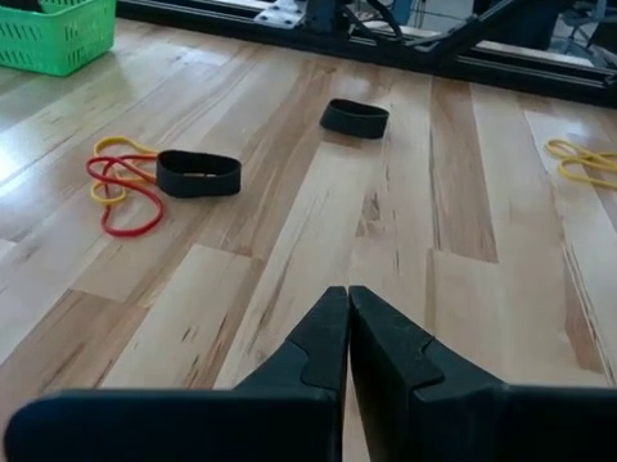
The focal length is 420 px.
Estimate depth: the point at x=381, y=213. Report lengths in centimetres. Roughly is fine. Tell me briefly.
Looking through the camera, the point at x=381, y=213 is about 28 centimeters away.

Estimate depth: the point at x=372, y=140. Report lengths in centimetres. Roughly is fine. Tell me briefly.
Looking through the camera, the point at x=372, y=140 is about 35 centimeters away.

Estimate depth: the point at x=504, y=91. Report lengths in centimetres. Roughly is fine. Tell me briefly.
Looking through the camera, the point at x=504, y=91 is about 47 centimeters away.

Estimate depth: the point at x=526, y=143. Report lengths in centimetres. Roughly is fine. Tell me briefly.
Looking through the camera, the point at x=526, y=143 is about 38 centimeters away.

